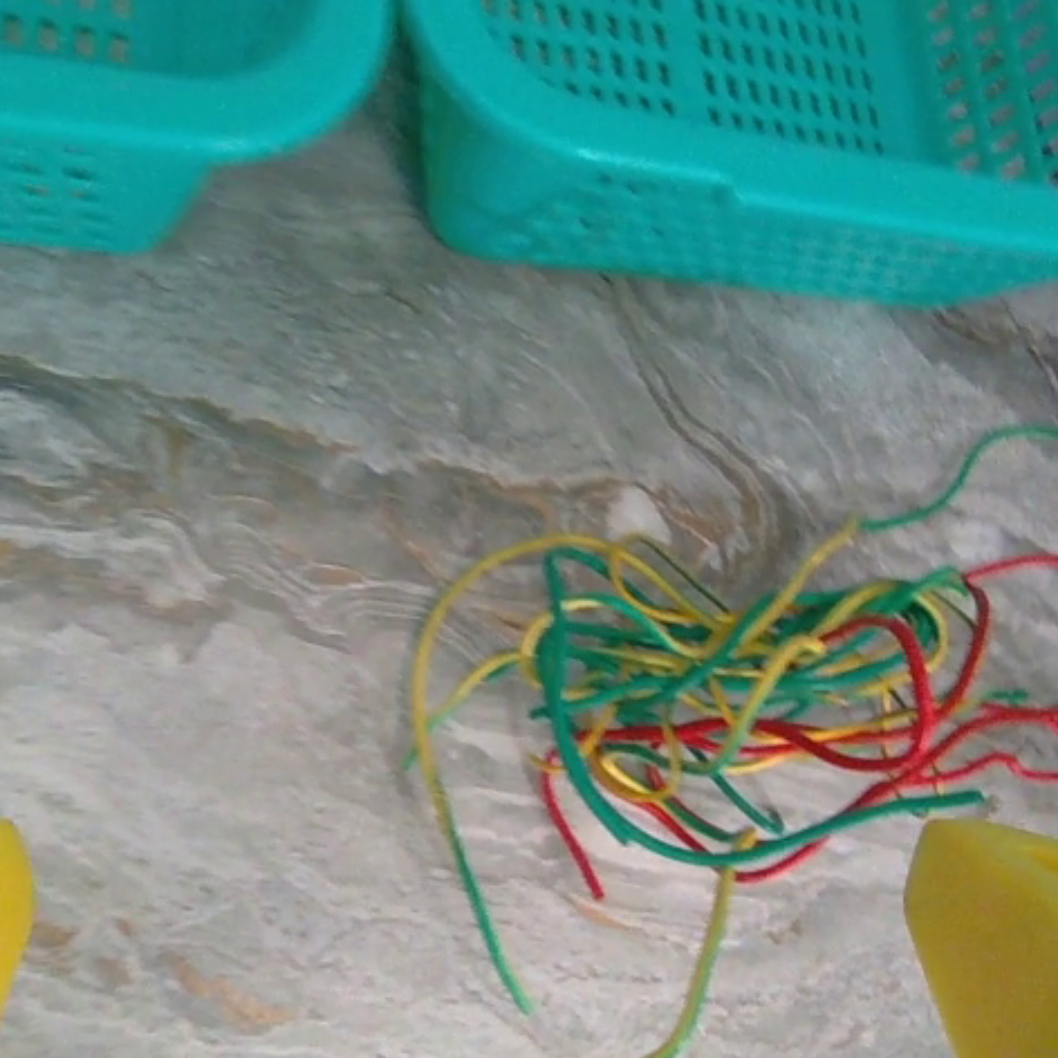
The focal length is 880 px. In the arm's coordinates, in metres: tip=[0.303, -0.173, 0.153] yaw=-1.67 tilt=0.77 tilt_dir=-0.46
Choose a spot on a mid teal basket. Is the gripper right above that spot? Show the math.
Mid teal basket: pixel (19, 122)
Going straight down, the gripper lands at: (293, 815)
Error right in the image ≈ -0.058 m
Error up in the image ≈ 0.102 m
Image right, in the arm's axes = (cos(yaw), sin(yaw)) = (cos(-1.67), sin(-1.67)) = (-0.099, -0.995)
Image up, in the arm's axes = (-sin(yaw), cos(yaw)) = (0.995, -0.099)
Move = error right × image right + error up × image up = -0.058 × (-0.099, -0.995) + 0.102 × (0.995, -0.099) = (0.107, 0.048) m
Target = tip + move = (0.303, -0.173) + (0.107, 0.048) = (0.410, -0.125) m
Length of the move = √(0.107² + 0.048²) = 0.117 m
Lined up (within 0.02 m)? 0.117 ≥ 0.02, so no
